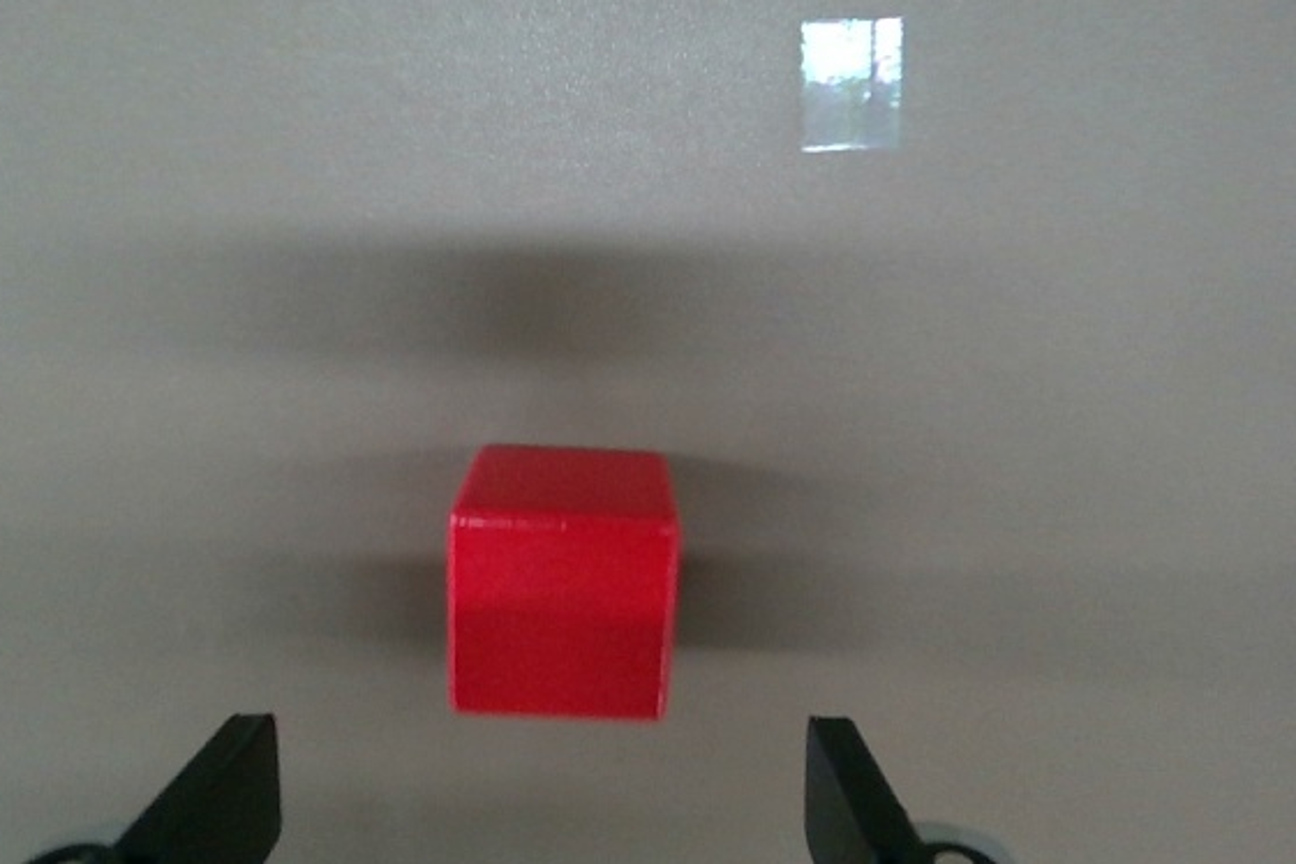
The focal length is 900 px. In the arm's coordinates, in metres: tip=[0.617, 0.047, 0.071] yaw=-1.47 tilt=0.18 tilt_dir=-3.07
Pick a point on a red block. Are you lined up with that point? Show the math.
Red block: at (564, 537)
Going straight down, the gripper lands at: (554, 639)
Gap right in the image ≈ 0.002 m
Gap up in the image ≈ 0.024 m
Image right, in the arm's axes = (cos(yaw), sin(yaw)) = (cos(-1.47), sin(-1.47)) = (0.101, -0.995)
Image up, in the arm's axes = (-sin(yaw), cos(yaw)) = (0.995, 0.101)
Move = gap right × image right + gap up × image up = 0.002 × (0.101, -0.995) + 0.024 × (0.995, 0.101) = (0.024, 0.000) m
Target = tip + move = (0.617, 0.047) + (0.024, 0.000) = (0.641, 0.047) m
Distance to move = √(0.024² + 0.000²) = 0.024 m
Lined up (within 0.02 m)? 0.024 ≥ 0.02, so no
